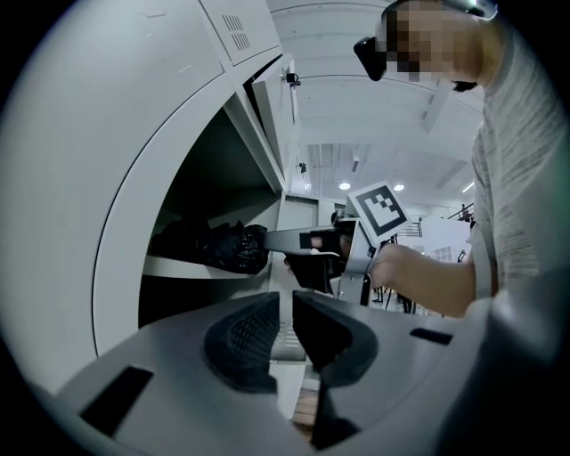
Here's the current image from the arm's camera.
Operator: Checking: how far is the pale shelf at (201, 267) from my camera right now? Answer in a sentence.
Robot: Its depth is about 6.2in.
Operator: How far away from the viewer does pixel (188, 140) sit? Tell me briefly.
Robot: 3.3in or so.
Operator: What's farther from the viewpoint: pixel (308, 238) or pixel (362, 118)? Answer in a sentence.
Robot: Pixel (362, 118) is further.
Operator: How much distance lies between the pale shelf at (201, 267) and pixel (308, 238), point to point? Tell me briefly.
Robot: About 5.7in.
